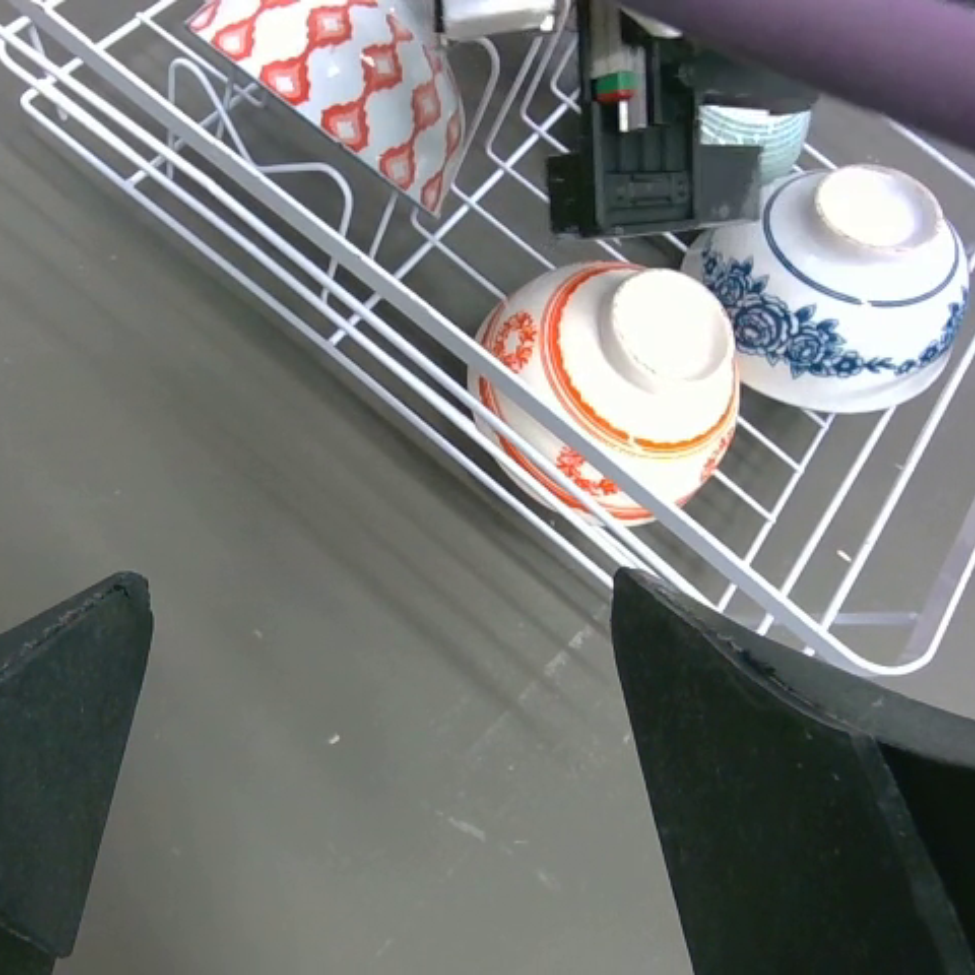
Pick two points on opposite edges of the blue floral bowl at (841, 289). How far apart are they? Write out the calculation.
Actual span ≈ 10.4 cm
Edge pixels: (782, 182), (899, 400)
Apparent span = √((899 - 782)² + (400 - 182)²) = 247 px
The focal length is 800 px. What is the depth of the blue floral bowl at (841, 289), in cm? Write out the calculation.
Distance = focal length · actual span / apparent span = 800 · 10.4 / 247 = 33.7 cm
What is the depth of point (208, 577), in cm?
31.2
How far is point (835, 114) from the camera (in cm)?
44.7
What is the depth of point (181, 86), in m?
0.372
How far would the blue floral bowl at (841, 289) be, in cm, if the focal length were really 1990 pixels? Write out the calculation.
Distance = focal length · actual span / apparent span = 1990 · 10.4 / 247 = 83.8 cm
